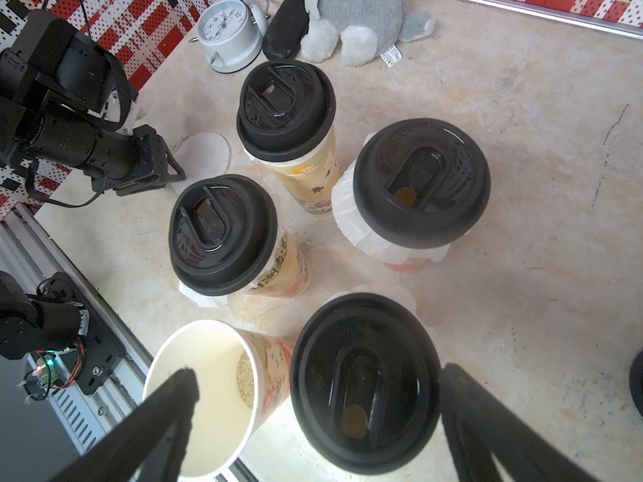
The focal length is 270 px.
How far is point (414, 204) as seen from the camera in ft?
0.569

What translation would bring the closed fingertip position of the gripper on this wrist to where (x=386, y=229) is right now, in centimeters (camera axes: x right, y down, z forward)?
(4.5, -5.6, 8.6)

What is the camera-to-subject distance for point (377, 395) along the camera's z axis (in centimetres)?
15.0

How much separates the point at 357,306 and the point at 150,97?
61.3cm

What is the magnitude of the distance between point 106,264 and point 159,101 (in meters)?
0.315

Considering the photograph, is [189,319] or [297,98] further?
[189,319]

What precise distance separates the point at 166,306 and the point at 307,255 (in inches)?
8.79

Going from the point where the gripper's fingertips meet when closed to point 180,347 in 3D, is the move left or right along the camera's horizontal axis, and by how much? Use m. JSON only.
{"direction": "left", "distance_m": 0.106}

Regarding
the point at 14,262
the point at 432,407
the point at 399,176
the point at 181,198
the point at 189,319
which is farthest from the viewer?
the point at 14,262

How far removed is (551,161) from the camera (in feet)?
1.150

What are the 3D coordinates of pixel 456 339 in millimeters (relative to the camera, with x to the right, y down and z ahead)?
(154, 104, 314)

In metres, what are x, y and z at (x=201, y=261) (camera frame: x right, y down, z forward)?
(-0.086, 0.013, 0.193)

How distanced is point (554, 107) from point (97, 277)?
0.721 m

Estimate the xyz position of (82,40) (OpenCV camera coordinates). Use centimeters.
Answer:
(-24.0, -18.7, 26.0)

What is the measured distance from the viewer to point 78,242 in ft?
1.517

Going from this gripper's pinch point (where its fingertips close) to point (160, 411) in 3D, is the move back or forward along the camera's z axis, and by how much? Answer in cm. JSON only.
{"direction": "back", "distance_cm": 1.9}

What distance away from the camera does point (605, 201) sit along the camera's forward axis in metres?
0.325

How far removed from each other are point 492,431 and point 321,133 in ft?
0.665

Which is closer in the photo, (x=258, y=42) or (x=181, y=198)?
(x=181, y=198)

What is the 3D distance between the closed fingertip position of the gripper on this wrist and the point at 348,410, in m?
0.069

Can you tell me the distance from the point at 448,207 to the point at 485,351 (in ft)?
0.712

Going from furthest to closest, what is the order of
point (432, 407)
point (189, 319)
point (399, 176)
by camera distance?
point (189, 319) → point (399, 176) → point (432, 407)

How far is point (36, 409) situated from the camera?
0.387m

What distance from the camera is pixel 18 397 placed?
397 millimetres

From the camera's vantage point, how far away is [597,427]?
270 mm

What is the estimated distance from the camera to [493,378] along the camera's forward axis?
297 millimetres

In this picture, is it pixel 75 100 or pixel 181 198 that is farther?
pixel 75 100
